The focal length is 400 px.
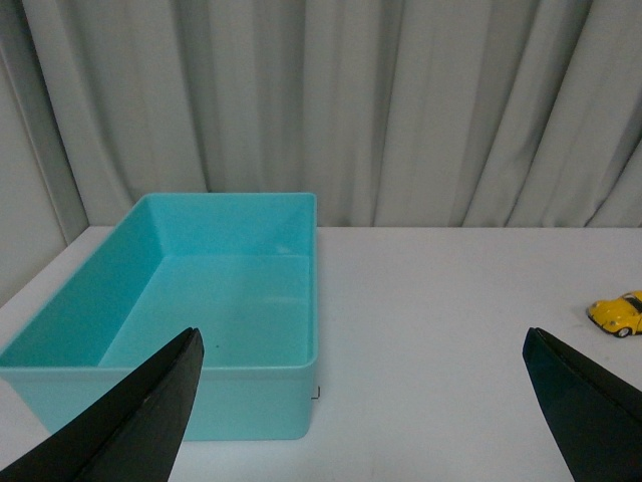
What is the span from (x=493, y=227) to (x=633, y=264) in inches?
8.36

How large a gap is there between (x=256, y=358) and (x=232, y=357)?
0.026 meters

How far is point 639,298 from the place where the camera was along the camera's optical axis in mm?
474

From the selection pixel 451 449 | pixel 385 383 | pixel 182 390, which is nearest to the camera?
pixel 182 390

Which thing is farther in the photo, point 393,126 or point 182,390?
point 393,126

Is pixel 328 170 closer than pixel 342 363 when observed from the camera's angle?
No

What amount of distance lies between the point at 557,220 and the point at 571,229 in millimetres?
83

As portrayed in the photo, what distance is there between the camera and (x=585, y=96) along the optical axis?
0.552 metres

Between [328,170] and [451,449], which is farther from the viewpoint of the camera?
[328,170]

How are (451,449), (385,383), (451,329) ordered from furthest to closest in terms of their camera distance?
(451,329)
(385,383)
(451,449)

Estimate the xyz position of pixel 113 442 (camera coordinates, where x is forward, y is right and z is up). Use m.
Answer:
(0.065, -0.034, -0.032)

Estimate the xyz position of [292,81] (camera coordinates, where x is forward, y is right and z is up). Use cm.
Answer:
(55.4, -3.9, 22.9)

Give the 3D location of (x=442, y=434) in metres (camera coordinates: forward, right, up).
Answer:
(0.362, 0.111, -0.171)

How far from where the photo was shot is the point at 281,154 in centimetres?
60.3

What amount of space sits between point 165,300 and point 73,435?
0.474 m

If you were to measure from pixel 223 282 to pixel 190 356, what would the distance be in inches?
18.50

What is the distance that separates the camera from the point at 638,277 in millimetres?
589

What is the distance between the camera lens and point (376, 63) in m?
0.531

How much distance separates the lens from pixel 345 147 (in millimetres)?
592

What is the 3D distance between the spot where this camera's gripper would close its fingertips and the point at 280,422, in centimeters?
27.0

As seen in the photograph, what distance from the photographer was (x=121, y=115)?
0.571 m

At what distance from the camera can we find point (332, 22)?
499 mm

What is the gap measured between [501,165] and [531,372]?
1.921ft

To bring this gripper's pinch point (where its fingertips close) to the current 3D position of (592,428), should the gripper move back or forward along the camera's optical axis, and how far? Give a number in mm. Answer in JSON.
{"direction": "back", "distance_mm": 23}

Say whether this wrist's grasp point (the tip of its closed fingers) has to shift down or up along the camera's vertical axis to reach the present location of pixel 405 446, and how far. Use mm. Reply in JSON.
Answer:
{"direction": "down", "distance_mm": 154}

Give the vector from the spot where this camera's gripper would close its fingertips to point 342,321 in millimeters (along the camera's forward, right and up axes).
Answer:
(387, 18, -70)

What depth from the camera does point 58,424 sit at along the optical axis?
317 millimetres
